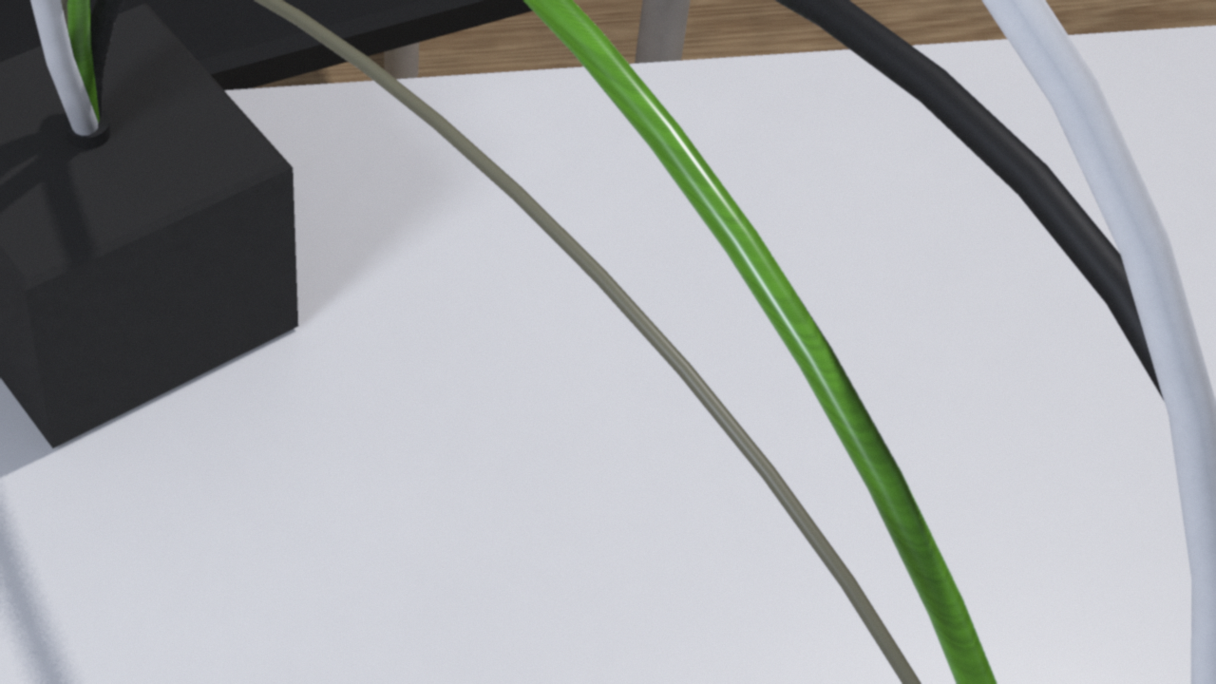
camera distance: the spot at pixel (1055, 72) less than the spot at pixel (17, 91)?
Yes.
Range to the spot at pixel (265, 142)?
Approximately 0.677m.
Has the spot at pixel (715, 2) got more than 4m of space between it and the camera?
No.
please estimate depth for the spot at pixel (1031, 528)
Approximately 0.707m.
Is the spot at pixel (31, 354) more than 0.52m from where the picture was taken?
Yes.
